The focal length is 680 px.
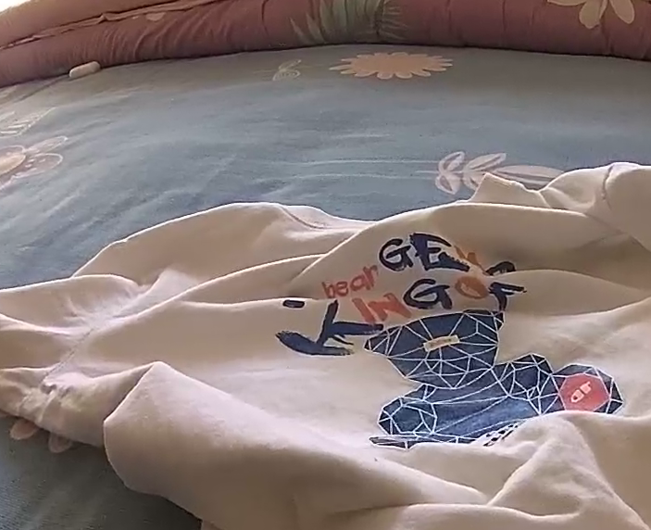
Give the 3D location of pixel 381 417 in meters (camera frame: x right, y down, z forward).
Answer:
(0.023, 0.064, 0.286)

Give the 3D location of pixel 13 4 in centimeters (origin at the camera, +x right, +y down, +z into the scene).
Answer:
(-65.5, -58.0, 128.7)

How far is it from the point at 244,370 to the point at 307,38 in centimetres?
80.0

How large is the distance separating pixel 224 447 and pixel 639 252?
0.227m

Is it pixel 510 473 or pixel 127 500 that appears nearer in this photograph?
pixel 510 473

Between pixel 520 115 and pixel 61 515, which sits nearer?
pixel 61 515

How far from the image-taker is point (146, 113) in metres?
0.813

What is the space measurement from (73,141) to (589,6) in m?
0.680

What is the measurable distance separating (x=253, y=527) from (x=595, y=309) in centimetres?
18.9

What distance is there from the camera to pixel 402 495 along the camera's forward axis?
0.652 feet

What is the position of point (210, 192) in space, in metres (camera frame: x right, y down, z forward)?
(-0.093, -0.061, 0.558)

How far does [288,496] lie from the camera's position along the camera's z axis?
211 mm

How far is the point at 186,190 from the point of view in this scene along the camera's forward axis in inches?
22.35

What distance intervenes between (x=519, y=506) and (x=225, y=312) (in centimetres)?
20.8

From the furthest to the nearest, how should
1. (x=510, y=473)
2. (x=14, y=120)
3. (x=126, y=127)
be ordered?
(x=14, y=120) > (x=126, y=127) > (x=510, y=473)

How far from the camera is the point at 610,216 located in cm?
33.0

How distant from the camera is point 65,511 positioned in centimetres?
27.0

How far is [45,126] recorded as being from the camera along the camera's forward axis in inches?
34.04

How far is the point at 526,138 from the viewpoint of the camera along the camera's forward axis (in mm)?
580

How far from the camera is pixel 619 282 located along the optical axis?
317 millimetres

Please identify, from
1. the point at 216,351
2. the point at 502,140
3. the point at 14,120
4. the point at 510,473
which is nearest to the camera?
the point at 510,473

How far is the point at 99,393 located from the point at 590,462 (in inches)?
8.46

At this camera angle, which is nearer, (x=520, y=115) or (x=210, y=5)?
(x=520, y=115)
